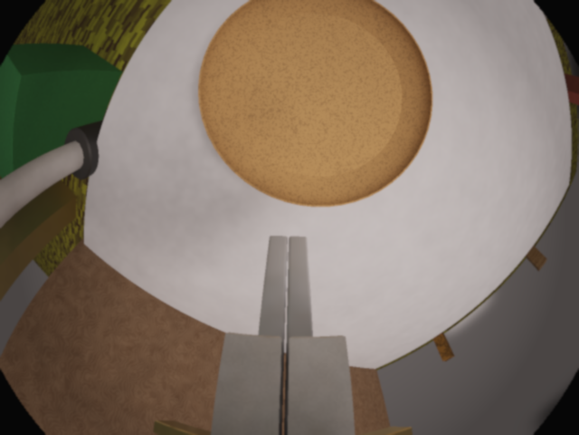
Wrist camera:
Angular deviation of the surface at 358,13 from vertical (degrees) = 49
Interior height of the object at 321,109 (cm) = 3
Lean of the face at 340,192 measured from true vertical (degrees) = 42
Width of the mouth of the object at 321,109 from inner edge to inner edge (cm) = 25
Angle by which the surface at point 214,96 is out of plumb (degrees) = 46
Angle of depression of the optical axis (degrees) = 59
